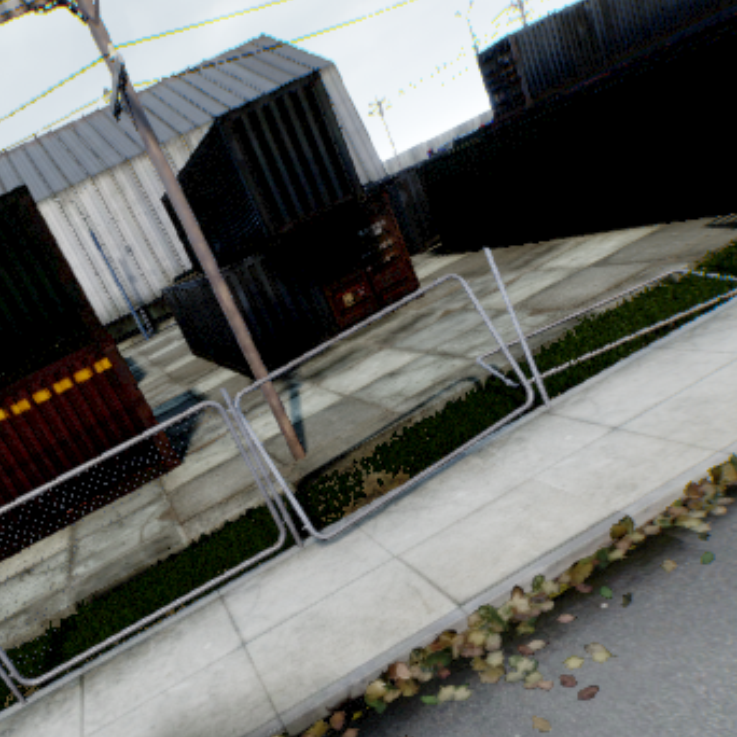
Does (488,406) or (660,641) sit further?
(488,406)

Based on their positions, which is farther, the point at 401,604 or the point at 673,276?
the point at 673,276

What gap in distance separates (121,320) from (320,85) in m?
36.6

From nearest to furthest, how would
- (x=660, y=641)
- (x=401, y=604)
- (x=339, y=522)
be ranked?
(x=660, y=641), (x=401, y=604), (x=339, y=522)

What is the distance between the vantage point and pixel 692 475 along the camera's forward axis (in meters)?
6.72

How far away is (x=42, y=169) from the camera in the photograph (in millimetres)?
53305

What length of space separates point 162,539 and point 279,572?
11.0 ft

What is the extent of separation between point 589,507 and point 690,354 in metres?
3.47

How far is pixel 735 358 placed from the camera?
8.75m

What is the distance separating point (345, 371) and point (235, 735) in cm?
1086

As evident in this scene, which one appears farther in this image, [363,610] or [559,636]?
[363,610]

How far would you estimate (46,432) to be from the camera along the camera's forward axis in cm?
1301

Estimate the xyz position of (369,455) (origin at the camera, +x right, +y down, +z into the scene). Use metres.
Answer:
(-0.01, 1.43, 10.88)

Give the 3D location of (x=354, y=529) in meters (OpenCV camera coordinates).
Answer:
(-0.18, 1.99, 8.25)

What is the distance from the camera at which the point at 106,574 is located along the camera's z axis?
994 cm

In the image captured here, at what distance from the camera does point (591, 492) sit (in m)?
7.08

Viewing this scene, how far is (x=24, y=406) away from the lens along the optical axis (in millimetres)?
12845

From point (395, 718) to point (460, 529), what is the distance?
8.11 feet

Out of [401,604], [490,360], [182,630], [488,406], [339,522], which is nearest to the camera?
[401,604]

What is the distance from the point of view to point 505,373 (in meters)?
11.8

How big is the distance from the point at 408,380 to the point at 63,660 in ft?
25.5

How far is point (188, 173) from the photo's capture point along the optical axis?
21.5 m

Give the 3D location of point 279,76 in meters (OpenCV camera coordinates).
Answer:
(-7.27, -21.74, 57.11)
